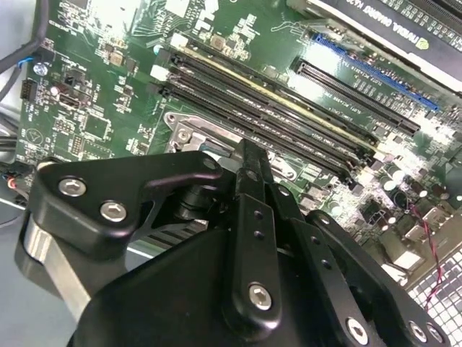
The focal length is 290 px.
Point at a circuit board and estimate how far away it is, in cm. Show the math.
Location: (90, 108)
Opposite edges: (42, 54), (456, 154)
Size in pixels = sqrt((456 - 42)**2 + (154 - 54)**2) = 426 px
True size ~ 28.9 cm
Depth = focal length * true size / size in pixels = 290 * 28.9 / 426 = 19.7 cm
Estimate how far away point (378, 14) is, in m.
0.103
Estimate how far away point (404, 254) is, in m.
0.210
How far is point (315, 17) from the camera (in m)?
0.120
